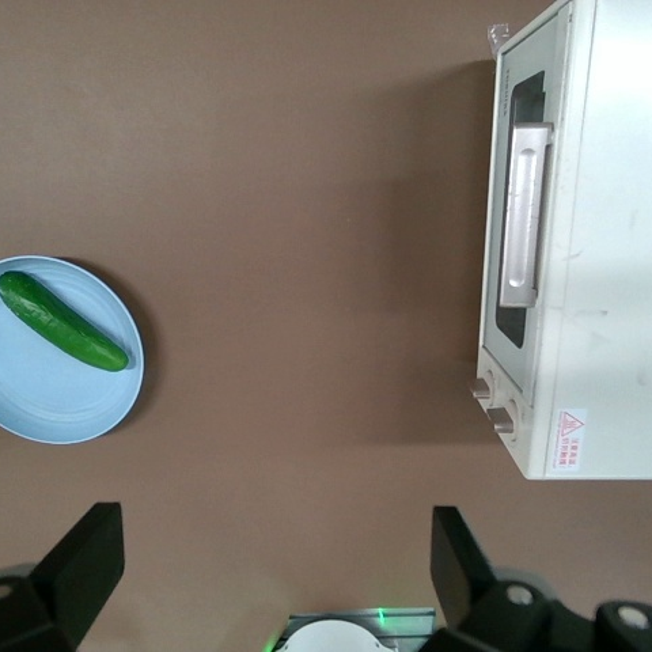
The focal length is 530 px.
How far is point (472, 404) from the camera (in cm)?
63.0
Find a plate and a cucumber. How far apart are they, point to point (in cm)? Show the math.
Plate: pixel (31, 387), depth ~ 62.4 cm
Cucumber: pixel (34, 304), depth ~ 56.3 cm
Gap in the image plane ~ 10.4 cm
Depth gap = 62.4 - 56.3 = 6.1 cm
Distance = sqrt(gap in the image plane**2 + depth gap**2) = sqrt(10.4**2 + 6.1**2) = 12.1 cm
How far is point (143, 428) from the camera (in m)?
0.645
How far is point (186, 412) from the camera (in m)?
0.638
